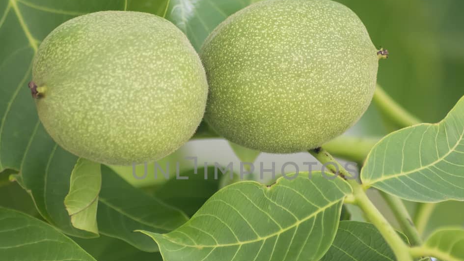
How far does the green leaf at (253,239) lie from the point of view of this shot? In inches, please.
9.6 in.
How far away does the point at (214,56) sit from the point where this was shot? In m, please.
0.273 m.
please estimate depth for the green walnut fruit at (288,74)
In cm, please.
26.6 cm.
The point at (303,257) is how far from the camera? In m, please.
0.238 m.
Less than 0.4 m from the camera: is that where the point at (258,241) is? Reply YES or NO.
YES.
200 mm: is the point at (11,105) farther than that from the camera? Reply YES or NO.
YES.
